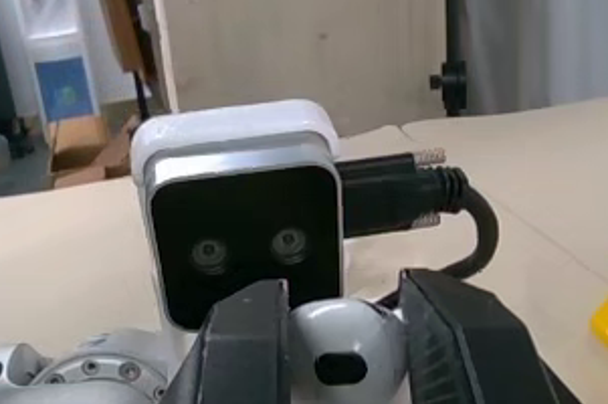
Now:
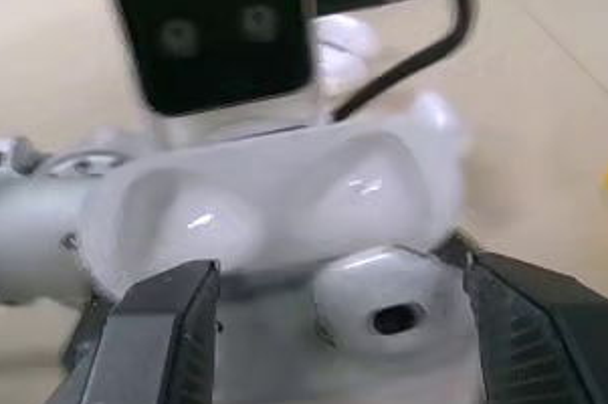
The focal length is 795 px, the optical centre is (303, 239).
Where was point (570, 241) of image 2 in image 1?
hidden
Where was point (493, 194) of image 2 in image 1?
hidden
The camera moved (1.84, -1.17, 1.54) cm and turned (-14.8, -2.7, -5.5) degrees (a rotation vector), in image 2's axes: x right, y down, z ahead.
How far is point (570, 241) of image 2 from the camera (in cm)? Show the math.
Same point in image 1: hidden, so can't triangulate
Depth ≈ 35.0 cm
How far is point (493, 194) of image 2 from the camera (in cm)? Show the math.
Same point in image 1: hidden, so can't triangulate
Depth ≈ 38.1 cm
